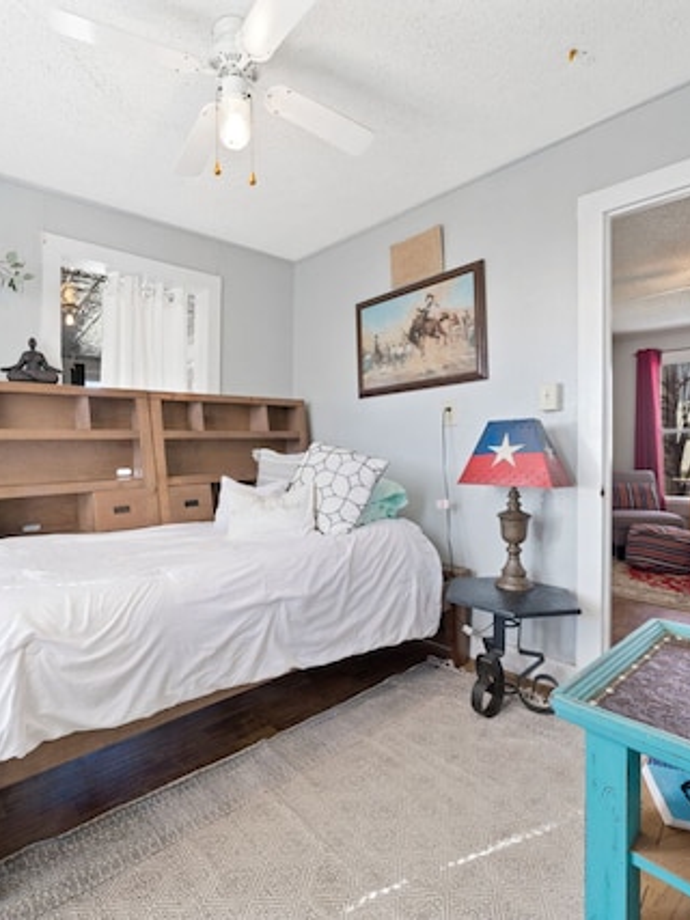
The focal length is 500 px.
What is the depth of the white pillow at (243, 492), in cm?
251.8
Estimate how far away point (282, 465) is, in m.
3.000
